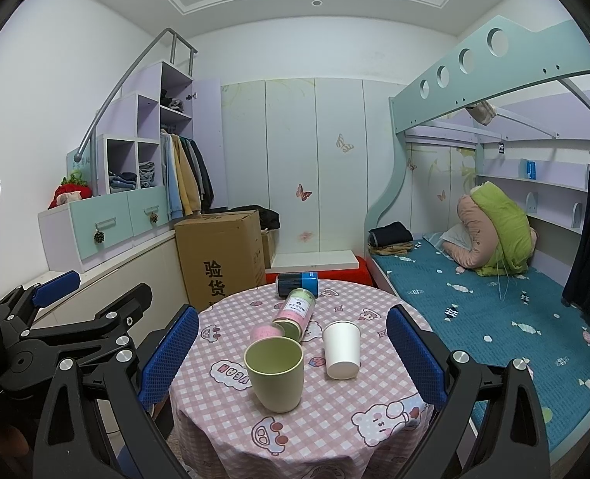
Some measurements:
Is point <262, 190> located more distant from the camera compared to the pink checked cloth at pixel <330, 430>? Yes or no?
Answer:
Yes
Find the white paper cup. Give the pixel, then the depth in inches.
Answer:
<341, 355>, 14 inches
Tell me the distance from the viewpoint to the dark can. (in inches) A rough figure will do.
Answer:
25
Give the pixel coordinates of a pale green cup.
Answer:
<275, 374>
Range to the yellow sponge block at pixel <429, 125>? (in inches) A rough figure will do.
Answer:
Not visible
